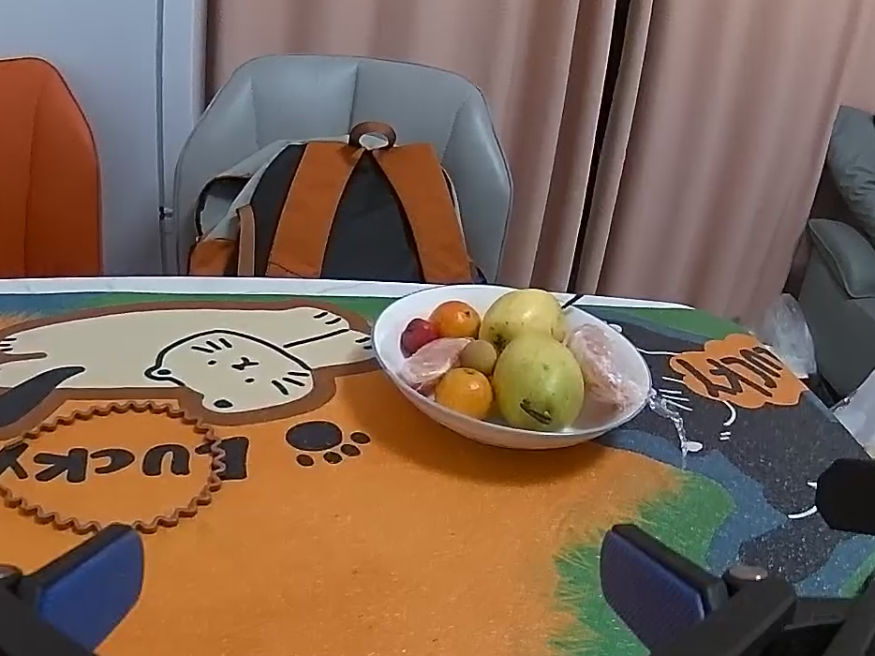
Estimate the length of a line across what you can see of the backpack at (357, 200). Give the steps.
Actual size ≈ 34.0 cm
Edges: (201, 195), (456, 204)
Size in pixels = sqrt((456 - 201)^2 + (204 - 195)^2) = 255 px
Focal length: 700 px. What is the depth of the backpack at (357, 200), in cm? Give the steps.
Depth = focal length * actual size / size in pixels = 700 * 34.0 / 255 = 93.3 cm
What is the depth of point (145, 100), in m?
1.073
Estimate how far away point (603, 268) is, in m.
1.851
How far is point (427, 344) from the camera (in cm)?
50.8
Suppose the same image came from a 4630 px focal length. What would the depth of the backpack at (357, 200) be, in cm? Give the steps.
Depth = focal length * actual size / size in pixels = 4630 * 34.0 / 255 = 617.3 cm
